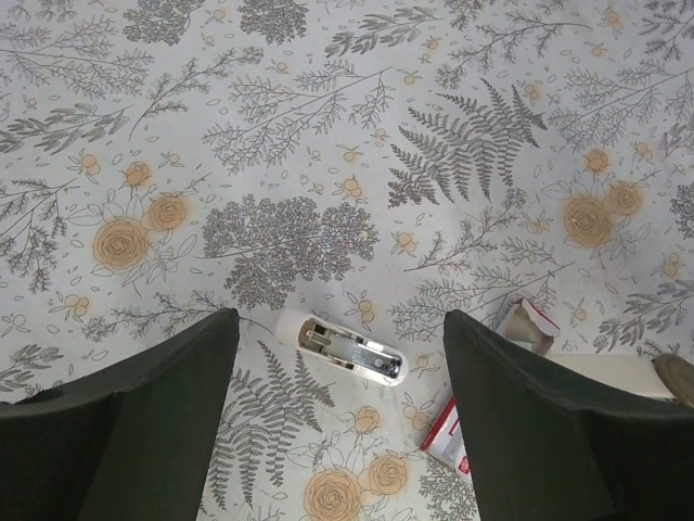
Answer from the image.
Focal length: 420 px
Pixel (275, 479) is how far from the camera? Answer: 28.6 cm
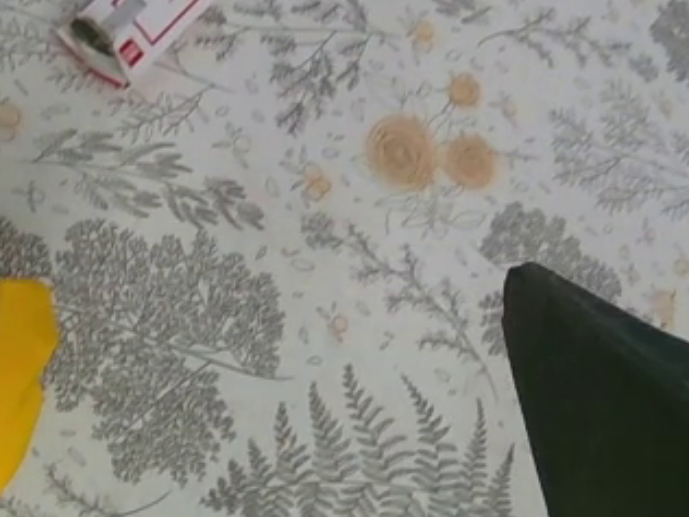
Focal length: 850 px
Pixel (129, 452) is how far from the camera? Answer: 34.7 cm
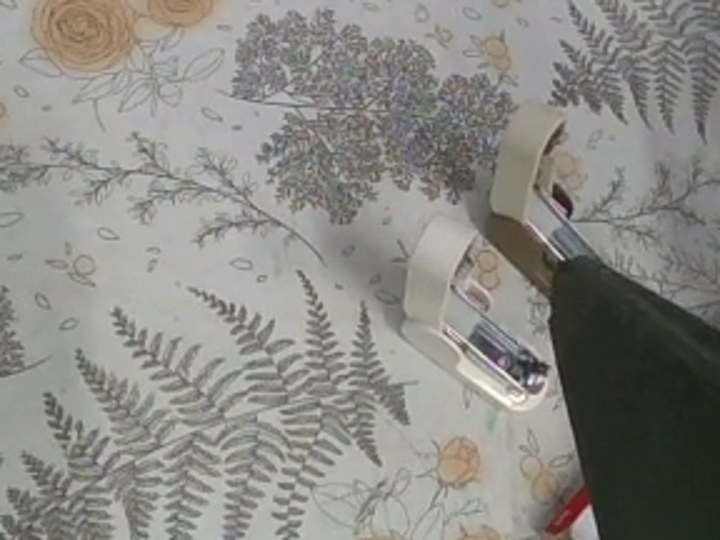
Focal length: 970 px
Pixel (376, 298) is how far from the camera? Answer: 38.5 cm
